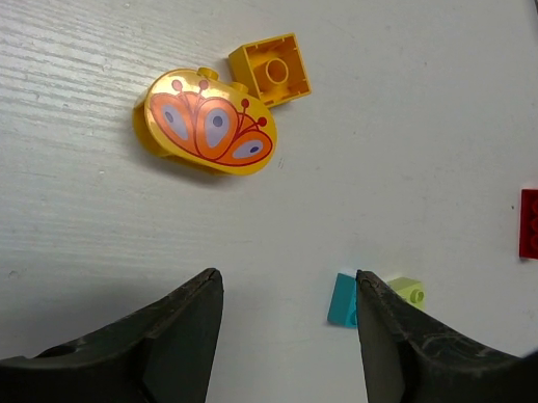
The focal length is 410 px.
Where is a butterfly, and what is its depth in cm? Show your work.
Pixel: (208, 128)
Endpoints: (151, 96), (272, 150)
Apparent span = √((272 - 151)² + (150 - 96)²) = 133 px
Real span ≈ 6.0 cm
Depth = focal length · real span / apparent span = 410 · 6.0 / 133 = 18.5 cm
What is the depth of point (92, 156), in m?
0.187
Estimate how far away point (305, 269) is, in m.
0.257
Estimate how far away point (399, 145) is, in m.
0.287
